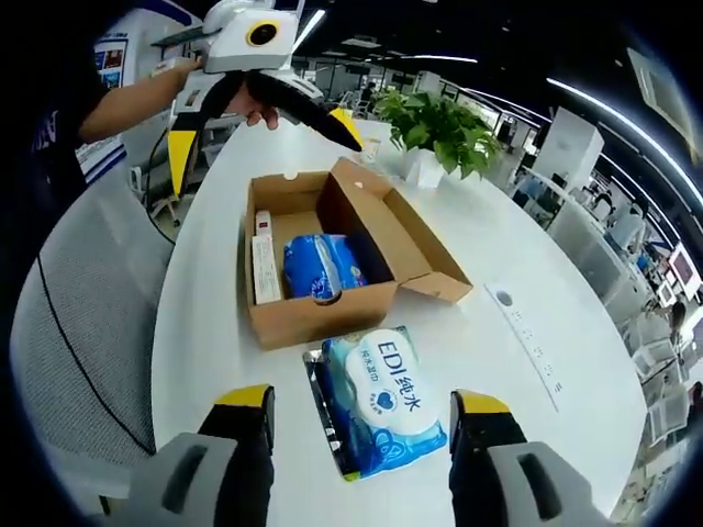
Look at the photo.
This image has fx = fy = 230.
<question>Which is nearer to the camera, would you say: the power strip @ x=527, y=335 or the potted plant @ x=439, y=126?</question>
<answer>The power strip</answer>
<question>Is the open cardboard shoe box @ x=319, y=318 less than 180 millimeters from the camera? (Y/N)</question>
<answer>N</answer>
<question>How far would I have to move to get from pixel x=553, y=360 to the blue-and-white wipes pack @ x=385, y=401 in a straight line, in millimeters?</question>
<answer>374 millimeters</answer>
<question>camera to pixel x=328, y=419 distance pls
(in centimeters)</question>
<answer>21.4 centimeters</answer>
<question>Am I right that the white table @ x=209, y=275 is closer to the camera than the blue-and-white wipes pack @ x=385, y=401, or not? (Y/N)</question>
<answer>N</answer>
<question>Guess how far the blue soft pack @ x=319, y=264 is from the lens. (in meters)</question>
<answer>0.278 meters</answer>
